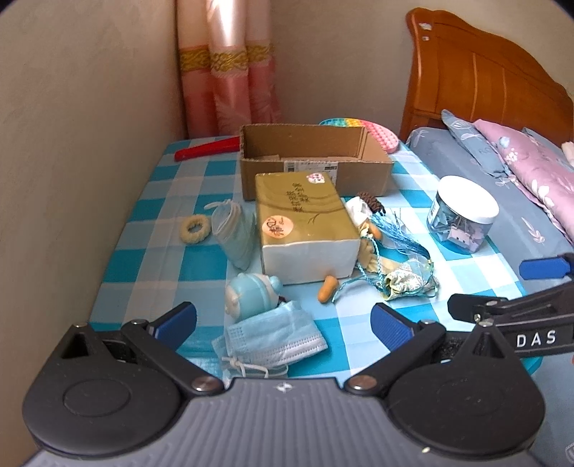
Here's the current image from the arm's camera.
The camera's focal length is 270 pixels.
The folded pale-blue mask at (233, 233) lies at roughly 27.6 centimeters from the camera.
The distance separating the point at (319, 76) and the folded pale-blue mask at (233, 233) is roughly 110.5 centimeters.
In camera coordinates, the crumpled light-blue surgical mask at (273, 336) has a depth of 20.5 centimeters.
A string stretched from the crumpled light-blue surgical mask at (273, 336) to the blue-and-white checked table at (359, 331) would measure 9.0 centimeters.
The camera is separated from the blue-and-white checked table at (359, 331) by 24.1 centimeters.
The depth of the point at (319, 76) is 106.0 centimeters.
